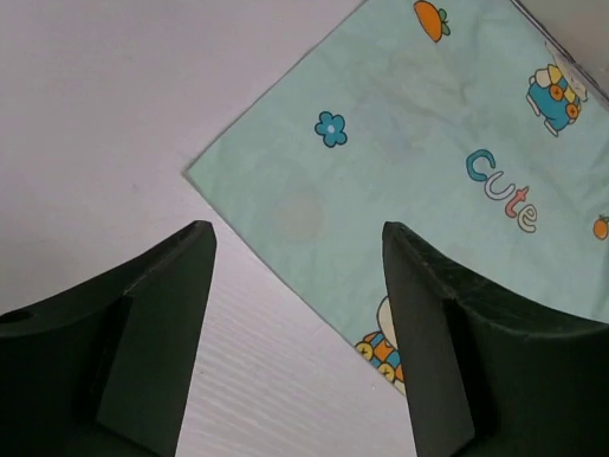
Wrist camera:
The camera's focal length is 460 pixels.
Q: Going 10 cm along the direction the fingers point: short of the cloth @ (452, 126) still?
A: Yes
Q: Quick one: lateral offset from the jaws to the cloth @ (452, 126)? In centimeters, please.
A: right 12
